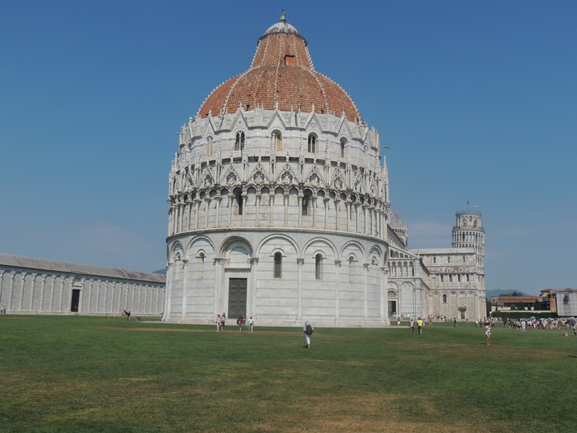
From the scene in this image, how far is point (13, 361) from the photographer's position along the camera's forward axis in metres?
21.4

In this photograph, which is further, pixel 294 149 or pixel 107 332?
pixel 294 149

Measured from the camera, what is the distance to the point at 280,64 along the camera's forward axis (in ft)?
227

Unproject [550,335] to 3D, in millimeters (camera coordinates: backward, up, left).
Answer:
(-51875, -10546, -23303)

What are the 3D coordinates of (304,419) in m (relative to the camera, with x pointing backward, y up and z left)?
(-13.37, -4.65, -0.36)

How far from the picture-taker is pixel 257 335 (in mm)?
40312

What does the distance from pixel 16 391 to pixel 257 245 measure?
4230 cm

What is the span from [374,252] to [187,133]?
25.0 metres

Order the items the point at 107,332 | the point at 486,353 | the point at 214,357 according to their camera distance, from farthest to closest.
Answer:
the point at 107,332, the point at 486,353, the point at 214,357

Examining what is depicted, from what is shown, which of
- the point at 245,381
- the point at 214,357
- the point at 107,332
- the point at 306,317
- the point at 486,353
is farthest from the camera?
the point at 306,317

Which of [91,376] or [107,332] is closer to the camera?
[91,376]

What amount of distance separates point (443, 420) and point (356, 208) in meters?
48.7

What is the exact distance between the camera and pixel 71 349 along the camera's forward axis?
25.6m

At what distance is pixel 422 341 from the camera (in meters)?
38.0

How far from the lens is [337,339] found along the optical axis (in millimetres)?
37812

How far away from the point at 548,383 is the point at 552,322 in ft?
213

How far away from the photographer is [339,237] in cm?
5947

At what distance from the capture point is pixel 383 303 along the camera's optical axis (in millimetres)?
64875

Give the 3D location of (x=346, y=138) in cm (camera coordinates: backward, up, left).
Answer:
(-6288, 835, -626)

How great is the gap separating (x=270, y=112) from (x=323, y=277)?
18.2 meters

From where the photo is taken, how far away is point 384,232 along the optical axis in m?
66.9

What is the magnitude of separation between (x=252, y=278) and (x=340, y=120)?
64.1 ft

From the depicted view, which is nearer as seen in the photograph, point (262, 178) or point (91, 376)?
point (91, 376)
